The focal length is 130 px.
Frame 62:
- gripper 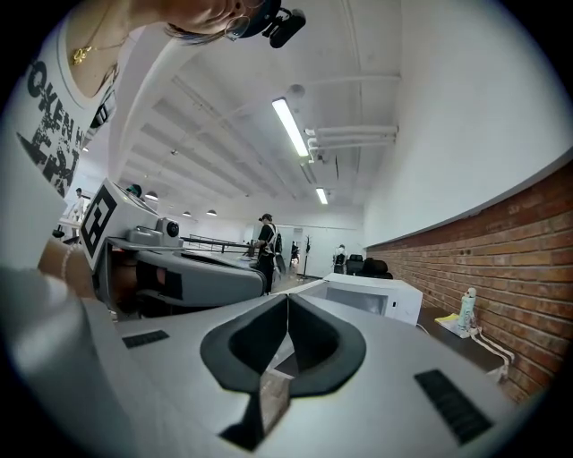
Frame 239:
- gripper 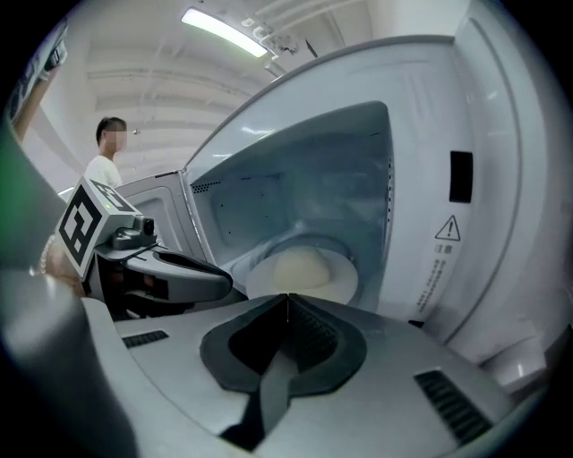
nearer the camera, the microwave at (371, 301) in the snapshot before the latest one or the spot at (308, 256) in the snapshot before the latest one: the microwave at (371, 301) in the snapshot before the latest one
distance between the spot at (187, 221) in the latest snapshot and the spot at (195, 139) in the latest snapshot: 5.7 metres
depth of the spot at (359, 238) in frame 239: 0.3 metres
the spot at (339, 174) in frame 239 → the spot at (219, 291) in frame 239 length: 0.3 metres
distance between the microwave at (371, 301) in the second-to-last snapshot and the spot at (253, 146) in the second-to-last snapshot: 3.7 metres
